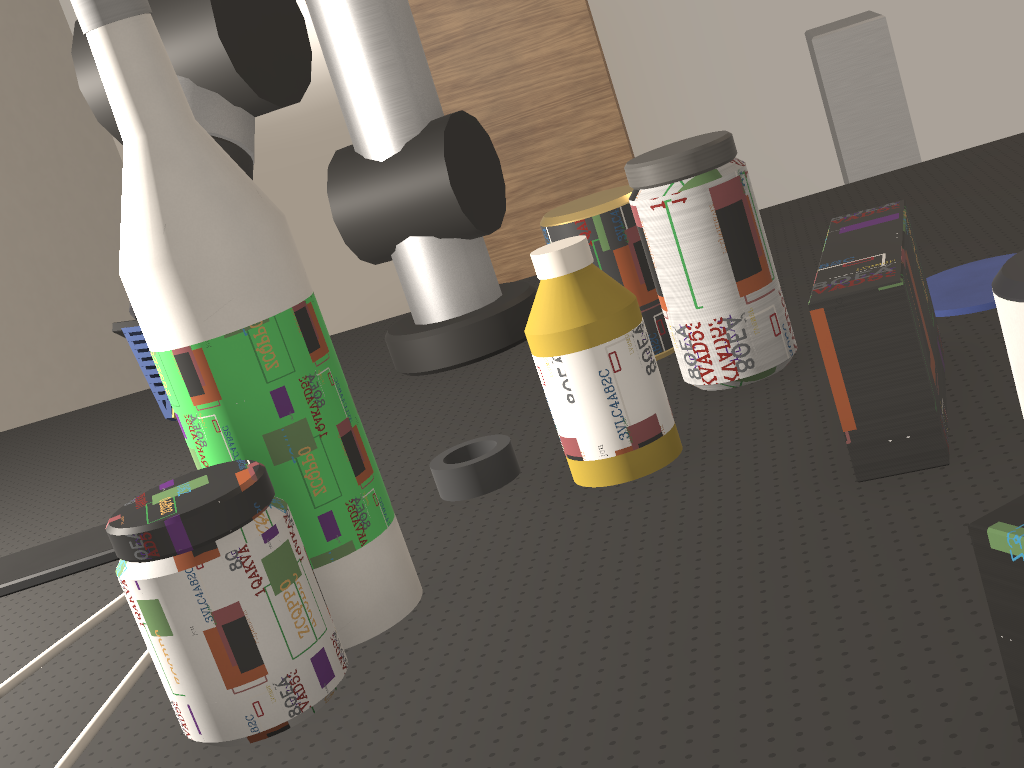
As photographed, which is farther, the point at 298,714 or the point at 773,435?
the point at 773,435

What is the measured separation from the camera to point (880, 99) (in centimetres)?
241.2

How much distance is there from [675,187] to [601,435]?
15.8cm

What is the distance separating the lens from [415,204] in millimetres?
1055

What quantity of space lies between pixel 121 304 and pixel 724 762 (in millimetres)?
5302

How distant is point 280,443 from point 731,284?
0.301 meters

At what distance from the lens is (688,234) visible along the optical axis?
76.7 centimetres

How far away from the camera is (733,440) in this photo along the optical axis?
0.709m

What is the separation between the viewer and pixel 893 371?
1.910 ft

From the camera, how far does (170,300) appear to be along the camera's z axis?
573mm

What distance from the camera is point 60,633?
2.501 ft

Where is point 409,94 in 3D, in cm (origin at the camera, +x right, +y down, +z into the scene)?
(-7.9, -22.3, 105.7)

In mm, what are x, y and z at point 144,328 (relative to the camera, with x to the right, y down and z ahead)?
(-158, -24, 591)

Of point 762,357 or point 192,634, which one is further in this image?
point 762,357

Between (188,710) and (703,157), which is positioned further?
(703,157)

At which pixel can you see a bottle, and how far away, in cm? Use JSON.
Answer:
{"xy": [243, 328], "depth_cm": 57.6}

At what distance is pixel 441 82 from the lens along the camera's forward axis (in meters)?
2.072

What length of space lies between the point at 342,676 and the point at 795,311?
18.32 inches
